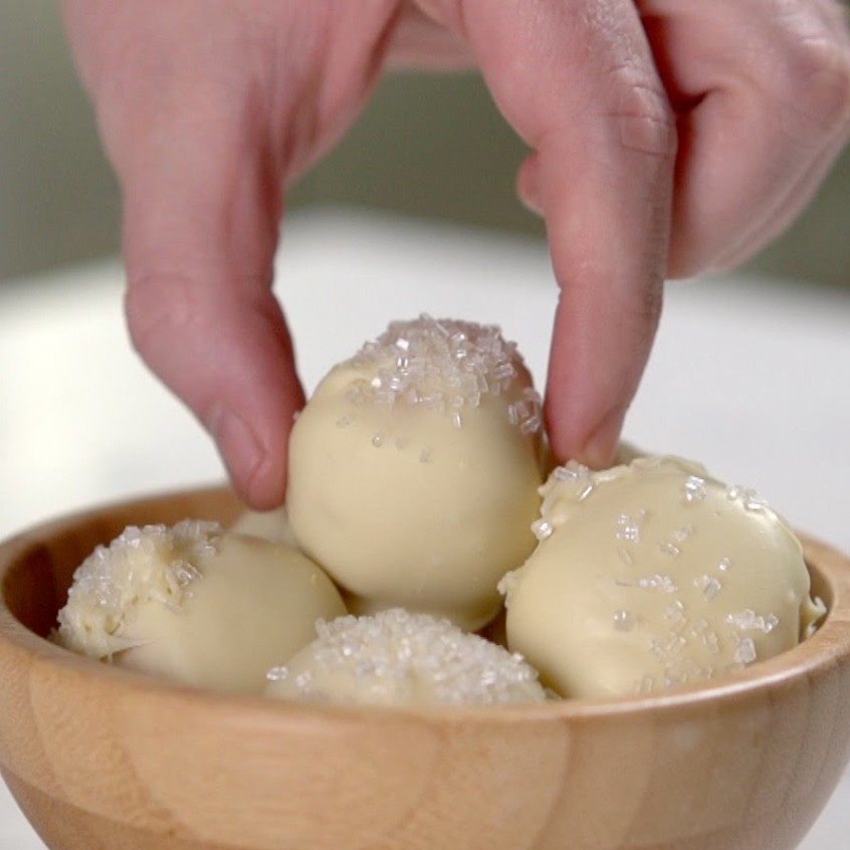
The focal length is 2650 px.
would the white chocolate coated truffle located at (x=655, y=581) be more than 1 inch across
yes
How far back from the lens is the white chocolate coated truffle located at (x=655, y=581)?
Approximately 0.333 meters.
